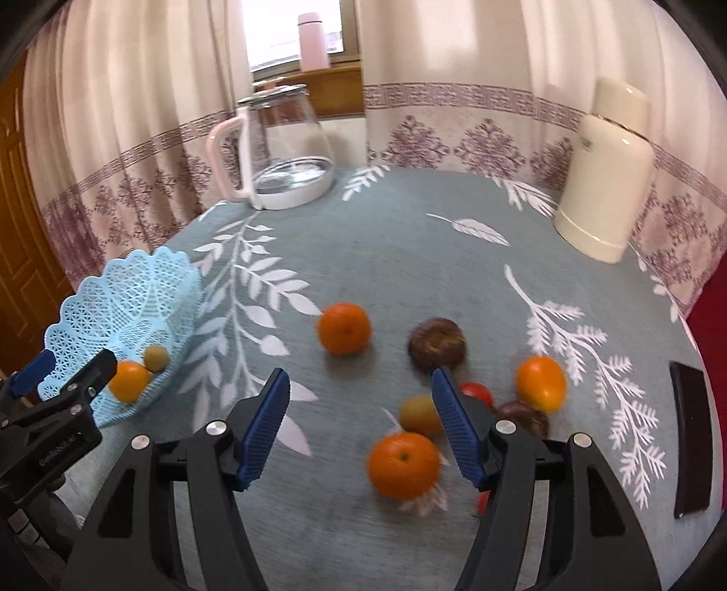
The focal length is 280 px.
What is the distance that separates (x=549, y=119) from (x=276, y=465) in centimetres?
68.6

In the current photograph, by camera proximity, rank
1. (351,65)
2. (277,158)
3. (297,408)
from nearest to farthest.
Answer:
(297,408)
(277,158)
(351,65)

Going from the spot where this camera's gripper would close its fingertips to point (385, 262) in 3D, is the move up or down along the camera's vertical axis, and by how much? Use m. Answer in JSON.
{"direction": "up", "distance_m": 0.074}

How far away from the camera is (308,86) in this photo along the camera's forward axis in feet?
1.565

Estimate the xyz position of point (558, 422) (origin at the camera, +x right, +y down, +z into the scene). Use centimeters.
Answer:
(14.1, 8.8, 14.9)

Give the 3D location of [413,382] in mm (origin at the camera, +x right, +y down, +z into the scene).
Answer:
(37, 60, 192)

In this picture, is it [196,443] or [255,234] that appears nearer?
[196,443]

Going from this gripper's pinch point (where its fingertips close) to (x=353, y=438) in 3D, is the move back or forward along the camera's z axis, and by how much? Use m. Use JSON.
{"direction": "forward", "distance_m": 0.036}

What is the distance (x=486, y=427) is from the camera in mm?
75

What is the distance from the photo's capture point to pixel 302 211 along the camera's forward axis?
1.311 feet

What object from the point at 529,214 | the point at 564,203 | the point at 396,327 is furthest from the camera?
the point at 529,214

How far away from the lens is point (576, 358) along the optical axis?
181 millimetres

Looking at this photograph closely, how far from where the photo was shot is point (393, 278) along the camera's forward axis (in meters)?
0.270

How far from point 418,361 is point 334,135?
568mm

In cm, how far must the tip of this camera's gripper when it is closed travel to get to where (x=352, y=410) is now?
6.5

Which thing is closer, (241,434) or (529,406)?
(241,434)

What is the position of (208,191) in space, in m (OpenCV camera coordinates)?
(-0.404, -0.285, 0.620)

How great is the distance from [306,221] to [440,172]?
273mm

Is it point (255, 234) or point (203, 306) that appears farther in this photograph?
point (255, 234)

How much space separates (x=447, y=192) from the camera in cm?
39.9

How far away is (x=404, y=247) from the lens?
0.997 ft

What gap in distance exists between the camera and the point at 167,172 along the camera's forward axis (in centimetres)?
56.8

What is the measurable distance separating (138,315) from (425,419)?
12.41 inches

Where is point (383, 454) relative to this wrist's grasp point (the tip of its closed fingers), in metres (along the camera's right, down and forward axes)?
(0.011, 0.045, 0.002)

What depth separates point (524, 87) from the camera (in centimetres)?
33.0

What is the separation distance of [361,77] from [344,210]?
1.109 ft

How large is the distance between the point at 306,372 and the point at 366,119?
1.573ft
